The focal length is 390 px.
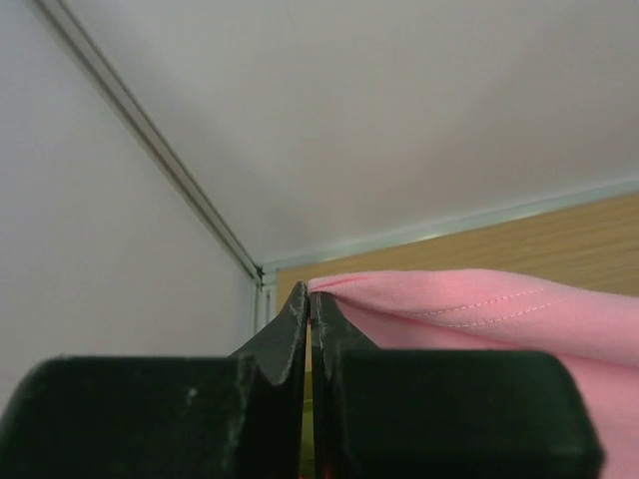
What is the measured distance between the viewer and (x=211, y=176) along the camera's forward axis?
699mm

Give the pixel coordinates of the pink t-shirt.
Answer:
(479, 309)

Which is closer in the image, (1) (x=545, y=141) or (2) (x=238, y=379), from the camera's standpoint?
(2) (x=238, y=379)

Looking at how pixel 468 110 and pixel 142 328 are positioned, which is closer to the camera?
pixel 142 328

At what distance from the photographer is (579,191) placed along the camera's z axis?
77.5cm

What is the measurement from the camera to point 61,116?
454 millimetres

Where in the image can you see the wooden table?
(519, 239)

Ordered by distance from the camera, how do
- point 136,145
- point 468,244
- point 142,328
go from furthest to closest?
point 468,244, point 136,145, point 142,328

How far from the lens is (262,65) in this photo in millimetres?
546

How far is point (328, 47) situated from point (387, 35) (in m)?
0.081

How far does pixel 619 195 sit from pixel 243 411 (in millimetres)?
926

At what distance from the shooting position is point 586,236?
0.713 metres

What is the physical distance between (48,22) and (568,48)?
2.241ft

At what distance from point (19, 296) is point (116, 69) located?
335 millimetres

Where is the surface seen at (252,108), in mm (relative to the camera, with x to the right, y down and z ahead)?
(-105, -204, 598)

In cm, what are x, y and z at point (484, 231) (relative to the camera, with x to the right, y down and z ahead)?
(32.9, -2.1, 78.2)

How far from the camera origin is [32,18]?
17.47 inches

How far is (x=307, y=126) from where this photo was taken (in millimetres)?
630

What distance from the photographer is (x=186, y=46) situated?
51.9 centimetres
